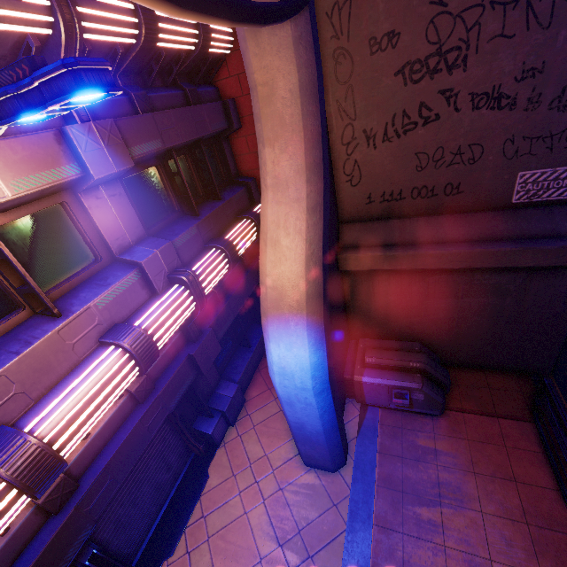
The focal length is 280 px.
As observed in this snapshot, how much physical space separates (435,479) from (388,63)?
27.4ft

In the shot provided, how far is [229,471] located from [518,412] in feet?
23.5

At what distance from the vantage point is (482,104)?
509 cm

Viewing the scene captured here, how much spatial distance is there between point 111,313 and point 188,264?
2.11m

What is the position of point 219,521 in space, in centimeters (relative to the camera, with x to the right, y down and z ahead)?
(-142, 526, 627)

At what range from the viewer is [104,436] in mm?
5000

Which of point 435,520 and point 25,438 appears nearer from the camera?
point 25,438

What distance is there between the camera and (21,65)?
4.48 feet

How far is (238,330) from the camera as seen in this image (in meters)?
9.97

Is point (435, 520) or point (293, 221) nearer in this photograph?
point (293, 221)

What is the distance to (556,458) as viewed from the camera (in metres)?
5.88

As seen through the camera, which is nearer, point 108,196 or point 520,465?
point 108,196

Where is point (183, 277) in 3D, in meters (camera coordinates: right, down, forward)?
(-1.99, -0.11, 5.65)

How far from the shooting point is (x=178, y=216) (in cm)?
702

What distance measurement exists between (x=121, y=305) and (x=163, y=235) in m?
1.97

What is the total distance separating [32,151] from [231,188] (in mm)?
5480

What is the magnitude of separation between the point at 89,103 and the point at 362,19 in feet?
18.2

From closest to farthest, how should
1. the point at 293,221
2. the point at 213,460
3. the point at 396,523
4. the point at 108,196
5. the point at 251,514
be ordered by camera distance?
the point at 293,221 < the point at 108,196 < the point at 396,523 < the point at 251,514 < the point at 213,460

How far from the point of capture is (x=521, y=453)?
609 cm

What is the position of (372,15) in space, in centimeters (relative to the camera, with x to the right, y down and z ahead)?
(153, -460, 487)

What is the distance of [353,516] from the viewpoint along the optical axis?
5801mm

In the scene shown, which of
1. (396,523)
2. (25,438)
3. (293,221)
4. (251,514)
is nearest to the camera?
(25,438)

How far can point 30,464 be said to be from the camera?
3229mm
